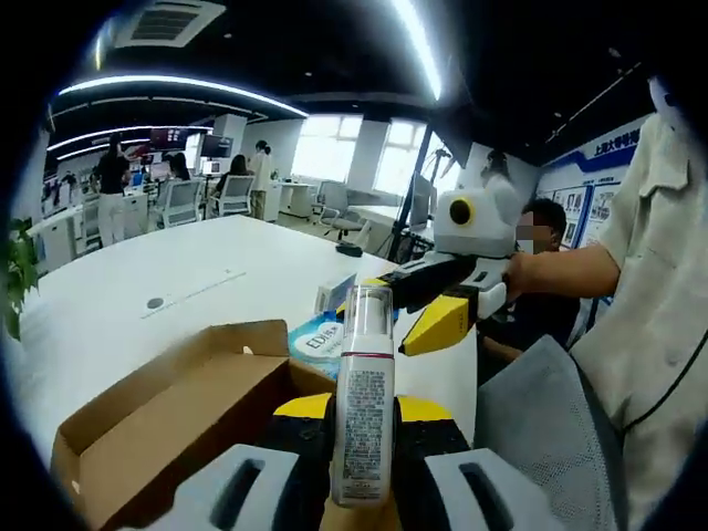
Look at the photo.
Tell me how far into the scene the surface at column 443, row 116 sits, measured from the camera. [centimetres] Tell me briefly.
From the viewpoint of this photo, the surface at column 443, row 116 is 65.8 cm away.
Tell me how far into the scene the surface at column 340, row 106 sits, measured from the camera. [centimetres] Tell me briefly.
From the viewpoint of this photo, the surface at column 340, row 106 is 381.9 cm away.
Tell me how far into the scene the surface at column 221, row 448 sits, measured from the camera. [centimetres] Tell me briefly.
From the viewpoint of this photo, the surface at column 221, row 448 is 13.1 cm away.
